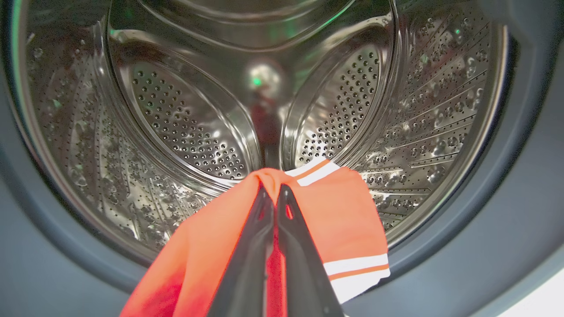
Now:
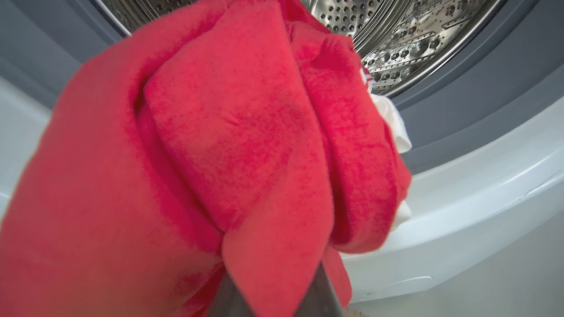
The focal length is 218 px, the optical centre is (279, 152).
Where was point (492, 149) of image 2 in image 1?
out of view
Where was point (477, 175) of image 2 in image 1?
out of view
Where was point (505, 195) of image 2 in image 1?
out of view
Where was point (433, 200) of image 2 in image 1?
out of view
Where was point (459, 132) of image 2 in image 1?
out of view
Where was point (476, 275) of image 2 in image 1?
out of view
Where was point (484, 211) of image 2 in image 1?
out of view
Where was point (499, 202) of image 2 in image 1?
out of view
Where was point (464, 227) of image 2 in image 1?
out of view
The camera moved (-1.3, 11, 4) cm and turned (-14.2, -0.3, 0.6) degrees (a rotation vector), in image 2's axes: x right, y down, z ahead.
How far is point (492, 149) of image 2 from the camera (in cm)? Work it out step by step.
Same point in image 1: out of view, so can't triangulate
Depth by eye ≈ 15.1 cm
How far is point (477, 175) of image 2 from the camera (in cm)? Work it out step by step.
Same point in image 1: out of view, so can't triangulate
Depth by eye ≈ 16.7 cm
